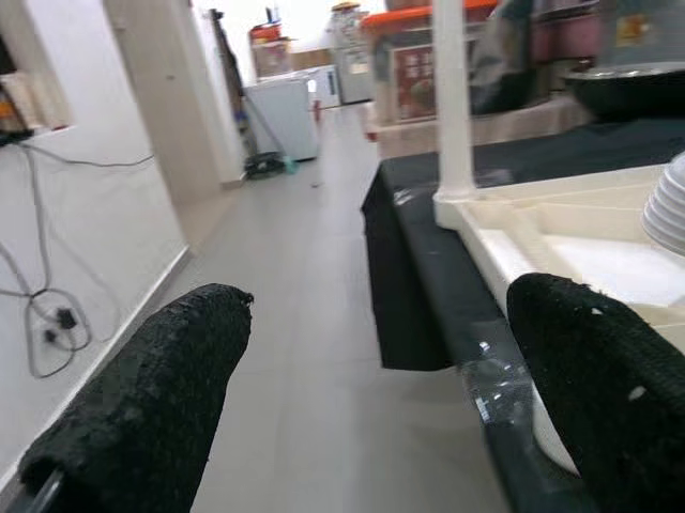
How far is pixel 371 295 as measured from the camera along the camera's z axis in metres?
0.93

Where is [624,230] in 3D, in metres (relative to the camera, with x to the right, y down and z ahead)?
(0.252, -0.024, 0.392)

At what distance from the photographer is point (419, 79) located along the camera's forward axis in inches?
43.59

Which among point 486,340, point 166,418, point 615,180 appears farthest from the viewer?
point 615,180

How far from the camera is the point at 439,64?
444 mm

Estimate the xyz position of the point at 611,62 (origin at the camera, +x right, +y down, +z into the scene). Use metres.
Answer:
(0.570, -0.420, 0.930)

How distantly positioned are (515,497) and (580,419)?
6.52 inches

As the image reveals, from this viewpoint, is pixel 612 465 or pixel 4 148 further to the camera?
pixel 4 148

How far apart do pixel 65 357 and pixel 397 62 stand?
129.5 centimetres

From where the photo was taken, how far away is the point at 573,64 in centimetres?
109.8

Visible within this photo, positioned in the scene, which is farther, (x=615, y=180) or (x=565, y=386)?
(x=615, y=180)

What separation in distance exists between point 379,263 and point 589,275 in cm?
54.0

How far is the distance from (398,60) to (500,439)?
1.05 meters

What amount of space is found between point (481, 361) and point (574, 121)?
0.98m

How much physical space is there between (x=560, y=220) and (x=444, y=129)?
0.15 meters

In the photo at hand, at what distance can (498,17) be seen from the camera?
41.07 inches

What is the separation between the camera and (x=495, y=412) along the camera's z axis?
0.26 m

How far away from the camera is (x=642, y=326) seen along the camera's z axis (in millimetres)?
70

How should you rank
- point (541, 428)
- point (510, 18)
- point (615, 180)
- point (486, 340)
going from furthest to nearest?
1. point (510, 18)
2. point (615, 180)
3. point (486, 340)
4. point (541, 428)

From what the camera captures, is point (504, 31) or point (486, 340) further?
point (504, 31)

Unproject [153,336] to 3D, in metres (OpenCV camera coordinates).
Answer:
(-0.031, 0.013, 0.070)

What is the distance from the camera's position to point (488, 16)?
1.05 m

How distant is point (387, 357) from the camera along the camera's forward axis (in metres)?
0.97
